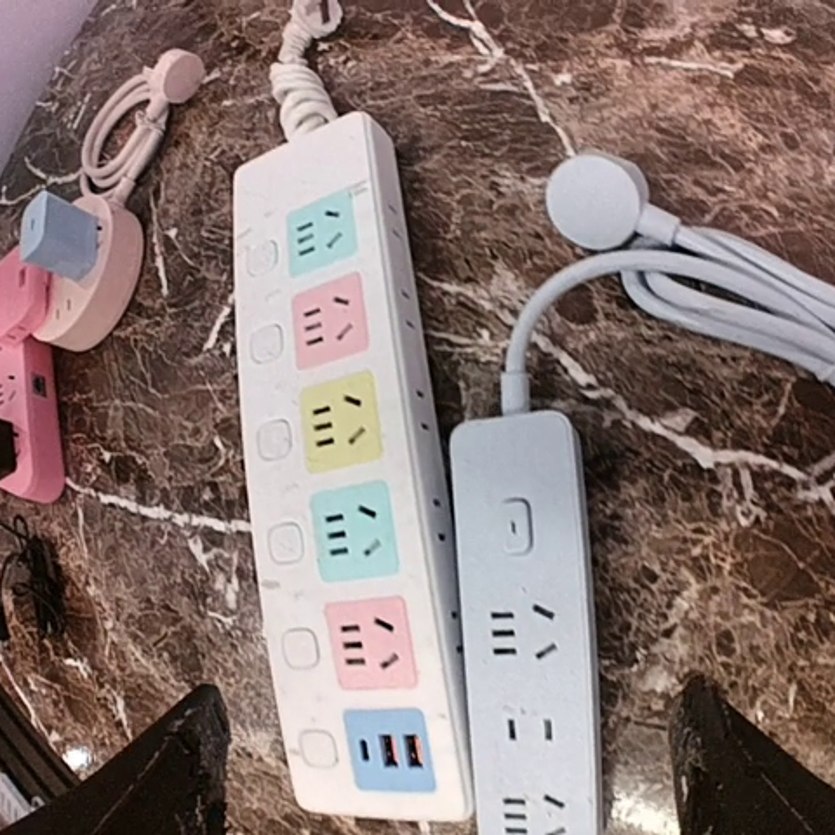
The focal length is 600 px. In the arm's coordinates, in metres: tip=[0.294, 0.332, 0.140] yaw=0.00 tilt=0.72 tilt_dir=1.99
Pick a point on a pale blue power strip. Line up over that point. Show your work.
Pale blue power strip: at (524, 592)
Going straight down, the gripper lands at: (552, 633)
Gap right in the picture: about -0.010 m
Gap up in the picture: about 0.014 m
Picture right, in the arm's axes = (cos(yaw), sin(yaw)) = (cos(0.00), sin(0.00)) = (1.000, 0.000)
Picture up, in the arm's axes = (-sin(yaw), cos(yaw)) = (0.000, 1.000)
Move = gap right * picture right + gap up * picture up = -0.010 * (1.000, 0.000) + 0.014 * (0.000, 1.000) = (-0.010, 0.014) m
Goal = tip + move = (0.294, 0.332) + (-0.010, 0.014) = (0.284, 0.346) m
Length of the move = sqrt((-0.010)^2 + 0.014^2) = 0.017 m
Already lined up (within 0.02 m)? 0.017 < 0.02, so yes
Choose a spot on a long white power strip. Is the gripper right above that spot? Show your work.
Long white power strip: at (333, 470)
Going straight down, the gripper lands at: (552, 633)
Gap right in the picture: about -0.081 m
Gap up in the picture: about 0.058 m
Picture right, in the arm's axes = (cos(yaw), sin(yaw)) = (cos(0.00), sin(0.00)) = (1.000, 0.000)
Picture up, in the arm's axes = (-sin(yaw), cos(yaw)) = (0.000, 1.000)
Move = gap right * picture right + gap up * picture up = -0.081 * (1.000, 0.000) + 0.058 * (0.000, 1.000) = (-0.081, 0.058) m
Goal = tip + move = (0.294, 0.332) + (-0.081, 0.058) = (0.213, 0.390) m
Length of the move = sqrt((-0.081)^2 + 0.058^2) = 0.100 m
Lined up (within 0.02 m)? 0.100 >= 0.02, so no
